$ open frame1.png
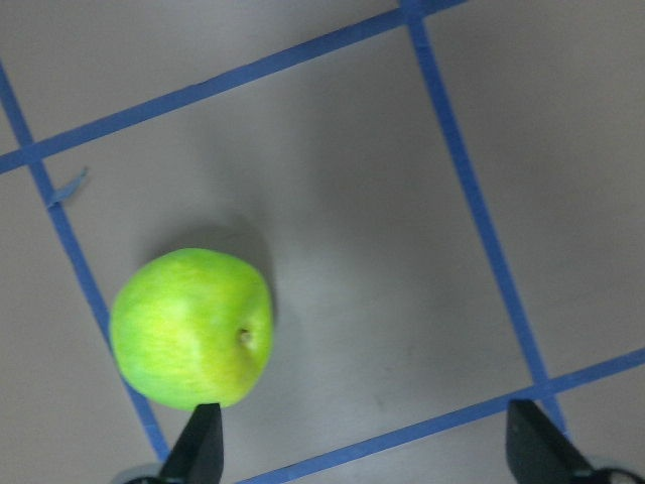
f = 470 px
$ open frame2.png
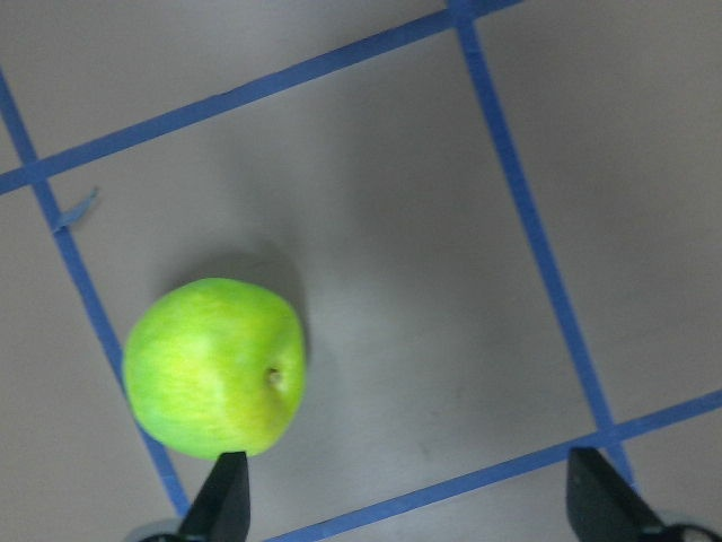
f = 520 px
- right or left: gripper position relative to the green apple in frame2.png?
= right
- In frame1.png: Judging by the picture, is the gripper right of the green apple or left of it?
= right
